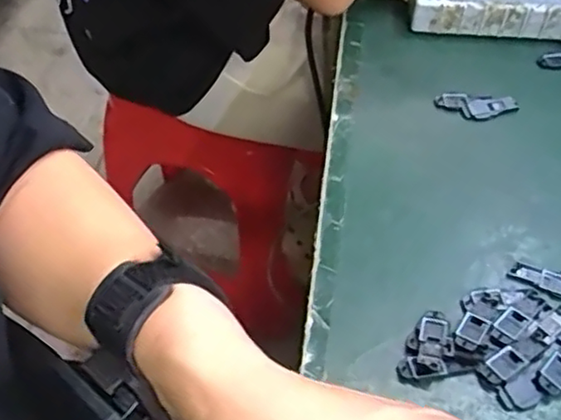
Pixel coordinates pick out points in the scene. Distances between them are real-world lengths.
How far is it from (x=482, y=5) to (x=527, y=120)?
0.100 m

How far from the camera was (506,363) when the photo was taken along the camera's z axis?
0.322 m

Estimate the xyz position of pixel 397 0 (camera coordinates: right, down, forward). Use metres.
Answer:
(0.093, -0.166, 0.505)

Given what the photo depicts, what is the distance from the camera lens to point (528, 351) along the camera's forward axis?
0.327 metres

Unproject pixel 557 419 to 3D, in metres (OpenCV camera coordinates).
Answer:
(0.134, 0.102, 0.307)

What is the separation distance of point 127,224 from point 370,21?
0.287m

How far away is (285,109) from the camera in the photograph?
0.748 metres

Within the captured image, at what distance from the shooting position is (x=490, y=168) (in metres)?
0.424

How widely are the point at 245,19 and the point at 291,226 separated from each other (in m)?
0.377

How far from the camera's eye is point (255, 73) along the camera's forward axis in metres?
0.736

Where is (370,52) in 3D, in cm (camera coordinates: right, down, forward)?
(6.9, -12.1, 48.9)

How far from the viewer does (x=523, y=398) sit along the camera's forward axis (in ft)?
1.019

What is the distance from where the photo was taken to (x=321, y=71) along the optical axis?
0.621 metres

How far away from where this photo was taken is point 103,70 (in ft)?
2.618

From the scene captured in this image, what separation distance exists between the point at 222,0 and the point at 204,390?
0.393 meters

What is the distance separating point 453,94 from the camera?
44.8 cm

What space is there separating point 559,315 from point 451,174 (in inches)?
4.81
